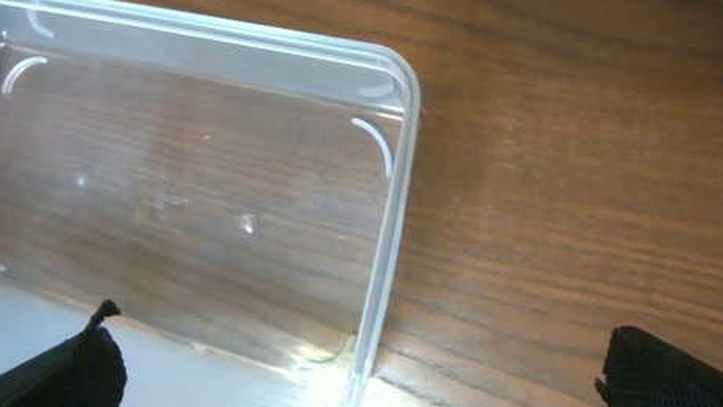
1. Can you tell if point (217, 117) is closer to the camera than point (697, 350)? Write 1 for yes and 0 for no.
0
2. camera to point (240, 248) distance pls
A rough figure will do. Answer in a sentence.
I'd say 30 cm.
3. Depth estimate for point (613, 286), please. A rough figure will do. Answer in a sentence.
Its depth is about 26 cm.
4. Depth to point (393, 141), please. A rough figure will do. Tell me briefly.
Roughly 28 cm.
